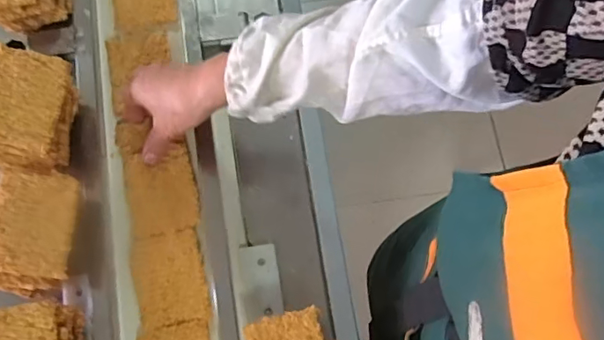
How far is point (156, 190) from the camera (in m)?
0.52
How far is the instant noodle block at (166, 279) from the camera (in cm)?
51.6
